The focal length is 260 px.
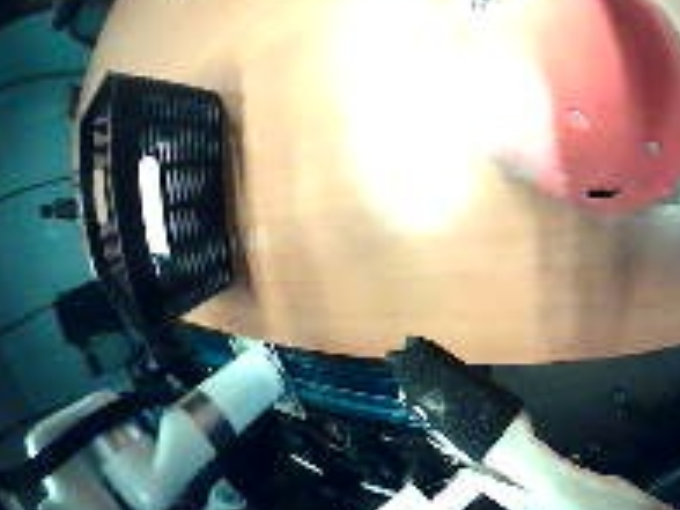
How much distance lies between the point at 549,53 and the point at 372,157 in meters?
0.158

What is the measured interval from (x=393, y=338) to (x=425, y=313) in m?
0.046

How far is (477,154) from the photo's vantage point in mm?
155

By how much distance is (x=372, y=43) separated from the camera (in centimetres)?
17.0

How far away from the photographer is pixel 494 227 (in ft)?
0.536

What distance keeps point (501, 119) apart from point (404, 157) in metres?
0.116

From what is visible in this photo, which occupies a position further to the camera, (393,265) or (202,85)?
(202,85)

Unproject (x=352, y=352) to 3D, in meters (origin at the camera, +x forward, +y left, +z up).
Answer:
(0.279, -0.010, -0.107)

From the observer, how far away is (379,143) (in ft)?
0.634

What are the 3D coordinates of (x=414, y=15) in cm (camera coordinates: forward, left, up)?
(14.5, -4.5, 18.3)

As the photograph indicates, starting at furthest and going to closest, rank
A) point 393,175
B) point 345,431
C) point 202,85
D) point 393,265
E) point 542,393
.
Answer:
point 542,393, point 345,431, point 202,85, point 393,265, point 393,175

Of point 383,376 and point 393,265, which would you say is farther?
point 383,376

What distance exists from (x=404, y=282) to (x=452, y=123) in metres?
0.135

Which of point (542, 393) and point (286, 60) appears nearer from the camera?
point (286, 60)

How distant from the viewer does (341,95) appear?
0.651 ft

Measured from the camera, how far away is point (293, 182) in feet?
0.828

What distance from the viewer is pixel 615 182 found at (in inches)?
2.21

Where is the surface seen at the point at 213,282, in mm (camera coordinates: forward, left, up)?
(328, 163, -35)

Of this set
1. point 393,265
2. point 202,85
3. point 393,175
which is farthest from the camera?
point 202,85

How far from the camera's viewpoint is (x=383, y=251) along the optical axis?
22.1 cm

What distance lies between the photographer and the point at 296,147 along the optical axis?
238 millimetres

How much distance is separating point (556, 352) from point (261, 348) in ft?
1.384

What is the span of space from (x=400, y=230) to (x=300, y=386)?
35.2 cm
